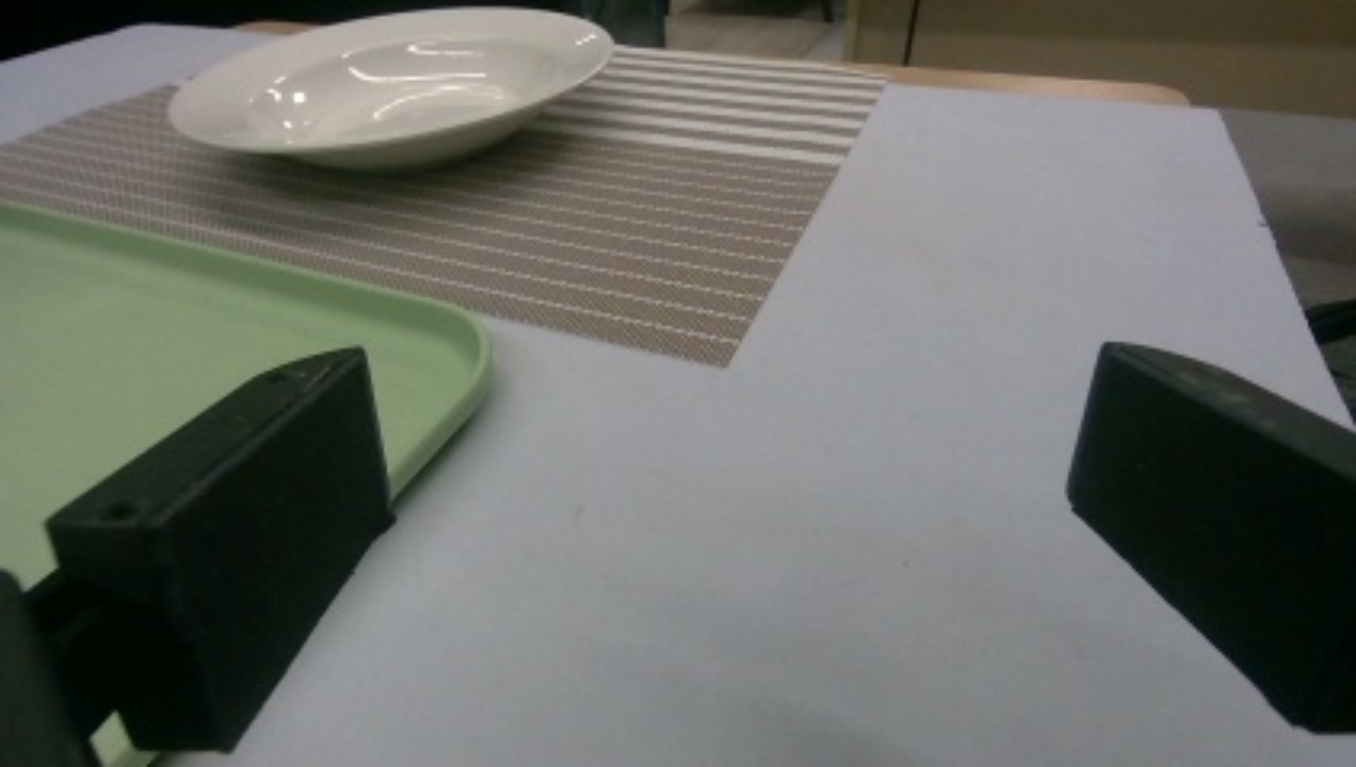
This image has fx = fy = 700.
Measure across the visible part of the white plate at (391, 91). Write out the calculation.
Physical size ≈ 19.5 cm
Edges: (170, 112), (596, 73)
Apparent size = √((596 − 170)² + (112 − 73)²) = 428 px
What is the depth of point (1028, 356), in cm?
20.8
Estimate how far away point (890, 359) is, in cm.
21.1
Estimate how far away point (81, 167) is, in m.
0.361
